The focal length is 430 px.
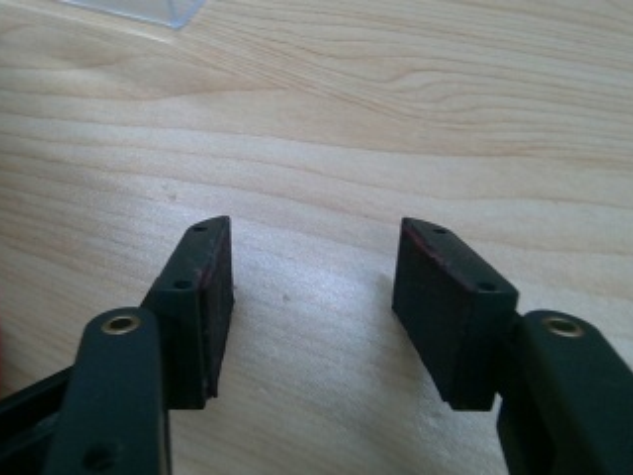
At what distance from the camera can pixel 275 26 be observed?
16.6 cm

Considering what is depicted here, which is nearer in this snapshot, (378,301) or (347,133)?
(378,301)

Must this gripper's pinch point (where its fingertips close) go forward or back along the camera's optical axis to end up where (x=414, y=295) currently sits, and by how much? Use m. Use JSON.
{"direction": "back", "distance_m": 0.023}

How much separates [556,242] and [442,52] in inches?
3.20

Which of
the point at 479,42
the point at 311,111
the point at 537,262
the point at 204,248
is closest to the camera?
the point at 204,248

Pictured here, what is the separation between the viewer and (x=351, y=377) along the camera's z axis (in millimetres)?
104

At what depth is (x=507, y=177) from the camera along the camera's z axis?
13.6cm

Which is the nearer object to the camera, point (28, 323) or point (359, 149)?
point (28, 323)

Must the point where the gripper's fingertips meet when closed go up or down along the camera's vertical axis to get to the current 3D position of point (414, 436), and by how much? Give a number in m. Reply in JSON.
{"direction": "down", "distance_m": 0.039}

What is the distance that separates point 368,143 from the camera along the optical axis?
5.51 inches

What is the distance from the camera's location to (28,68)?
0.151 metres

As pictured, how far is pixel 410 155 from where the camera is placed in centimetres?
13.8

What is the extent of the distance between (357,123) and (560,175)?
0.065 metres

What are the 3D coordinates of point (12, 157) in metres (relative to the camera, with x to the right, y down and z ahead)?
(-0.099, -0.026, 0.131)

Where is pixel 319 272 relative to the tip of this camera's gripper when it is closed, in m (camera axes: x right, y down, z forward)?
(0.001, 0.003, 0.004)

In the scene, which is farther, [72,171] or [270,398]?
[72,171]

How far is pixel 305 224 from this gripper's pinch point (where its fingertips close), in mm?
16

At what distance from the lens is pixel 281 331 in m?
0.109

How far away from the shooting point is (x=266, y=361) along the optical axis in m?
0.105

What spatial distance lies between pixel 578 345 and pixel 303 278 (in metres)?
0.066

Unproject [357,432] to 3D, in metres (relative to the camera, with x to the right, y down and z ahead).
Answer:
(0.009, 0.044, 0.099)

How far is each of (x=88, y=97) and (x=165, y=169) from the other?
1.77 inches

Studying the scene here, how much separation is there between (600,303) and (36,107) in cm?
18.4

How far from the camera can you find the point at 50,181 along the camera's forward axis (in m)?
0.127

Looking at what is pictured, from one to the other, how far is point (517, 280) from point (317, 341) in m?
0.057

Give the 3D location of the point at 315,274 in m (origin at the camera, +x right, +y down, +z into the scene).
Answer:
(0.000, 0.010, 0.117)

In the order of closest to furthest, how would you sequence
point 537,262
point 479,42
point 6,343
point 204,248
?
1. point 204,248
2. point 6,343
3. point 537,262
4. point 479,42
